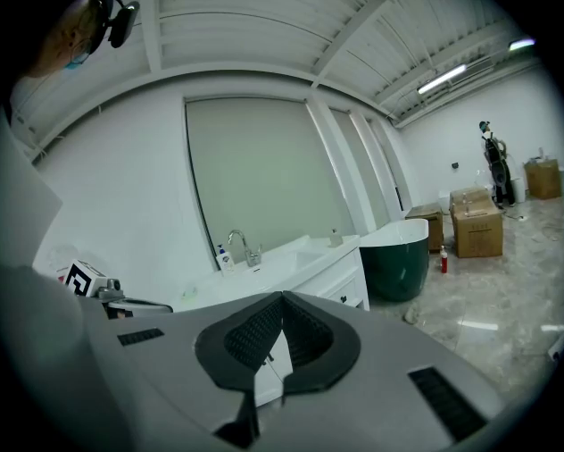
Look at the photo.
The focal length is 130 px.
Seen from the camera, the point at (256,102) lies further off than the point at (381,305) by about 0.9 ft.
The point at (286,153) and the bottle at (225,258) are 4.0 ft apart.
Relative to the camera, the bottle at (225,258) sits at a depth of 2.6 ft.
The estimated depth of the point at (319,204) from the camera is 4.7 ft.
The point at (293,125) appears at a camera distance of 4.8 ft.
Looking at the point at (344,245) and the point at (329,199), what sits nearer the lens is the point at (344,245).
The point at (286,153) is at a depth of 4.4 ft.
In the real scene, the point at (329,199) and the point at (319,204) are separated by 0.6 ft, point to point.
